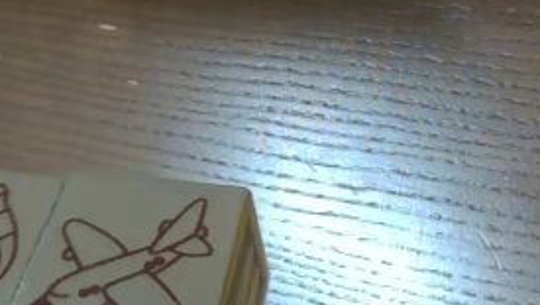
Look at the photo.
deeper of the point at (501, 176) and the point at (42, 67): the point at (42, 67)
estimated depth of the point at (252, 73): 17.4 cm
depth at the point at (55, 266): 9.3 cm
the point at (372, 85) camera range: 16.5 cm
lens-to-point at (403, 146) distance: 16.8 cm
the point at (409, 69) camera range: 16.1 cm
